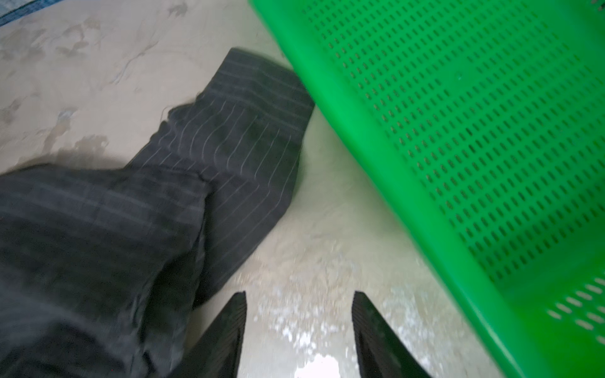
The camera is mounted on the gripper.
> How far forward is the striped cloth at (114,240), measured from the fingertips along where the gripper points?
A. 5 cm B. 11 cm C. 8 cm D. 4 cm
C. 8 cm
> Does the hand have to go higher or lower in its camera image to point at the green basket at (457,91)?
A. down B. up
B. up
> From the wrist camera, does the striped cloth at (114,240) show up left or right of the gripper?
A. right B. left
B. left
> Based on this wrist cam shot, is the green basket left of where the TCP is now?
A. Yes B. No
B. No
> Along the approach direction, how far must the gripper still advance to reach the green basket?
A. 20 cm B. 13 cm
B. 13 cm
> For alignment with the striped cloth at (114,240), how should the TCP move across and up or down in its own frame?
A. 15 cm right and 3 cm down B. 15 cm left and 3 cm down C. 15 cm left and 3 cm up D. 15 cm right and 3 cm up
B. 15 cm left and 3 cm down
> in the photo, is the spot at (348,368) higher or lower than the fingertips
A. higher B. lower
B. lower
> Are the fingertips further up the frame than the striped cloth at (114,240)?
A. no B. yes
A. no
